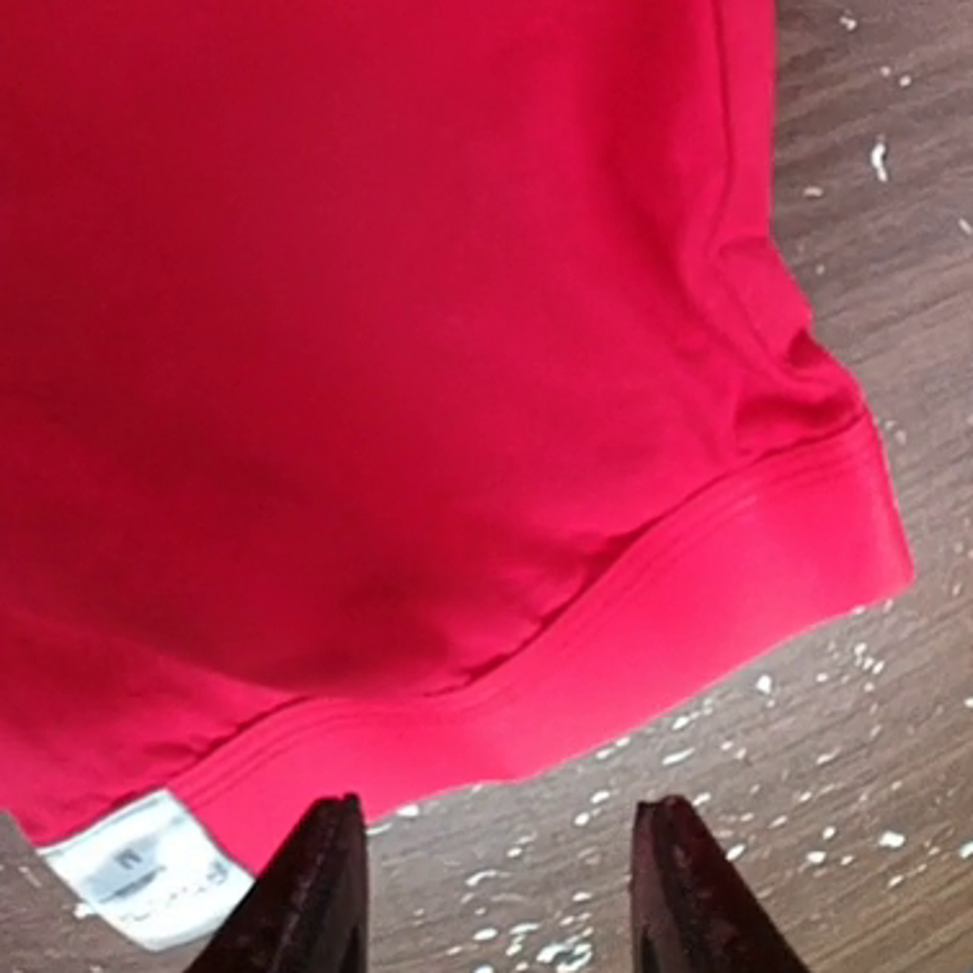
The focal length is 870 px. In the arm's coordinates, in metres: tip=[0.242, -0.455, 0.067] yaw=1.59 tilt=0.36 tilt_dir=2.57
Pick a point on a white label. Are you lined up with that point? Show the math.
White label: pixel (145, 868)
Where the gripper would land: (440, 661)
Gap right in the image ≈ -0.059 m
Gap up in the image ≈ -0.044 m
Image right, in the arm's axes = (cos(yaw), sin(yaw)) = (cos(1.59), sin(1.59)) = (-0.019, 1.000)
Image up, in the arm's axes = (-sin(yaw), cos(yaw)) = (-1.000, -0.019)
Move = gap right × image right + gap up × image up = -0.059 × (-0.019, 1.000) + (-0.044) × (-1.000, -0.019) = (0.045, -0.058) m
New position = tip + move = (0.242, -0.455) + (0.045, -0.058) = (0.287, -0.513) m
Length of the move = √(0.045² + (-0.058)²) = 0.073 m
Lined up (within 0.02 m)? 0.073 ≥ 0.02, so no
